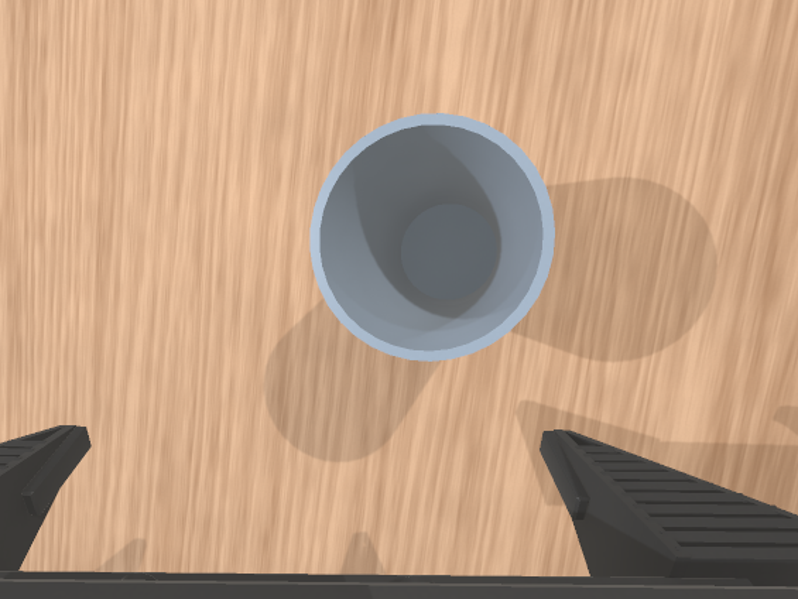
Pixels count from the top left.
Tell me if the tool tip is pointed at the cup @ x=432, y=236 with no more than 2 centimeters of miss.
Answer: No.
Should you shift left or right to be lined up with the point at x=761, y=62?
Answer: right
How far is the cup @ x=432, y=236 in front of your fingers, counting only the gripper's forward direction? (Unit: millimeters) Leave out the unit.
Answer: 135
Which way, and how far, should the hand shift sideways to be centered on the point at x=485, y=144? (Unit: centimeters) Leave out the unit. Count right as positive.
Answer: 4.4
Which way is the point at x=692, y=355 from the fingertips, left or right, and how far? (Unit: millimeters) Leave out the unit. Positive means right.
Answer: 147
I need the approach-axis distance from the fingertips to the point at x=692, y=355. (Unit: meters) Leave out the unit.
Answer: 0.100
